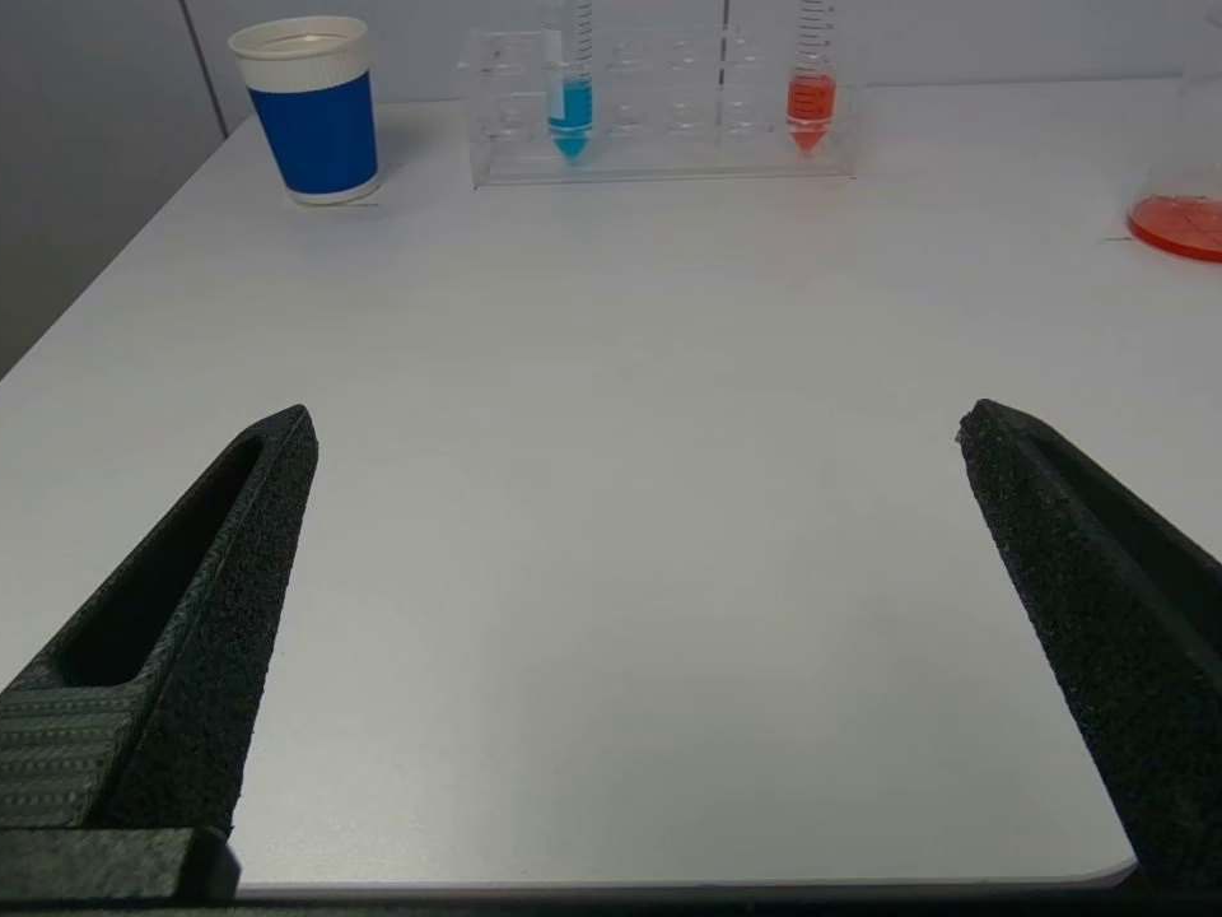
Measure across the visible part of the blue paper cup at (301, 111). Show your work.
Physical size ~ 6.6 cm
Edges: (258, 115), (372, 106)
Size in pixels = sqrt((372 - 258)**2 + (115 - 106)**2) = 114 px
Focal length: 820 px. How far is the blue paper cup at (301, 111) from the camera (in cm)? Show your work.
Distance from the camera = focal length * physical size / size in pixels = 820 * 6.6 / 114 = 47.5 cm
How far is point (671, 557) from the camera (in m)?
0.289
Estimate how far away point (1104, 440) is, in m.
0.327
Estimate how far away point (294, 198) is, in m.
0.517
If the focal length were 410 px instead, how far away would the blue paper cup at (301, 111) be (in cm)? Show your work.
Distance from the camera = focal length * physical size / size in pixels = 410 * 6.6 / 114 = 23.7 cm
